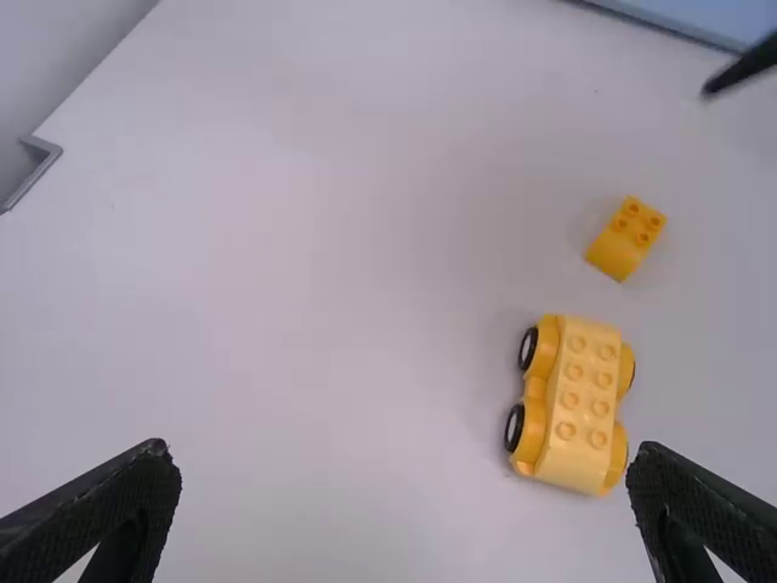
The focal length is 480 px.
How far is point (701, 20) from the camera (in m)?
0.413
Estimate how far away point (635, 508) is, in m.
0.093
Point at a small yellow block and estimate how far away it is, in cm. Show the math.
Location: (625, 238)
Endpoints: (603, 271), (649, 207)
Size in pixels = sqrt((649 - 603)^2 + (271 - 207)^2) = 79 px
Physical size: about 5.4 cm
Distance from the camera = focal length * physical size / size in pixels = 480 * 5.4 / 79 = 32.8 cm
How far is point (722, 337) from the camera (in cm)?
31.0
